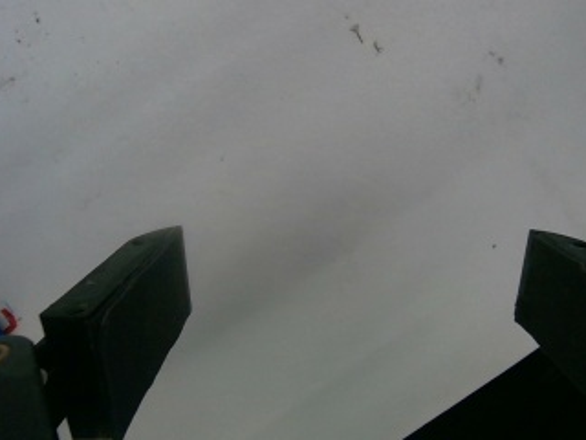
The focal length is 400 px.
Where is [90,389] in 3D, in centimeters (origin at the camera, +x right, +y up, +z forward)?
(-3.2, -2.7, 6.5)

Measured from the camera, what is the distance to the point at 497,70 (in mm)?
164

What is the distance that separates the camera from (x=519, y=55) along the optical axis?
0.537 ft

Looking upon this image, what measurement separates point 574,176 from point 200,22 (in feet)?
0.567

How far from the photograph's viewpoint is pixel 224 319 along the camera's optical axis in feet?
0.570

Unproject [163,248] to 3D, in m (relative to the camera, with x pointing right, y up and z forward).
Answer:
(-0.027, -0.006, 0.084)

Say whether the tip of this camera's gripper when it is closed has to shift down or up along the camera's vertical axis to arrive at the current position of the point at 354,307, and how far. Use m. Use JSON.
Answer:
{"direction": "down", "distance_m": 0.031}

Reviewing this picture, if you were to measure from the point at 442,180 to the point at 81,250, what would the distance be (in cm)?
15.5

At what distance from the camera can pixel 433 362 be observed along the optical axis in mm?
179

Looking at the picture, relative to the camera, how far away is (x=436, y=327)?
17.7 centimetres

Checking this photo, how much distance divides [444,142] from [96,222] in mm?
150

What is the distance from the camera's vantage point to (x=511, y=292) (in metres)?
0.176

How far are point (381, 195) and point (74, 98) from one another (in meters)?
0.131

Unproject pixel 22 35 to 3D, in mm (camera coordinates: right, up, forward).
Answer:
(-104, 71, 158)

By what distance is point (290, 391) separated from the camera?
179mm

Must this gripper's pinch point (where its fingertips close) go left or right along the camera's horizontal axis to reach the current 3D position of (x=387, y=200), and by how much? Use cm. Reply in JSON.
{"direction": "right", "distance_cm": 2.6}

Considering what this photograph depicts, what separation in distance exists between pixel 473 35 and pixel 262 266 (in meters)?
0.132

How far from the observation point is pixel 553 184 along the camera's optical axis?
6.73 inches

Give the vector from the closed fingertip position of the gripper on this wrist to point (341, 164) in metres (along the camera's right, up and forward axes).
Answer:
(0.006, 0.031, 0.054)

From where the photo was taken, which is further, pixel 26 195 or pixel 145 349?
pixel 26 195

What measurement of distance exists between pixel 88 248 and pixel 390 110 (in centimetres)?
13.8

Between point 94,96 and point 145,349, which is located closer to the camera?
point 145,349

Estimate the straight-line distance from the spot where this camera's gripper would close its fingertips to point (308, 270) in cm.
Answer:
6.2

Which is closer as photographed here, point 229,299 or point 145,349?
point 145,349

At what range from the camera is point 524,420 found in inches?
7.23
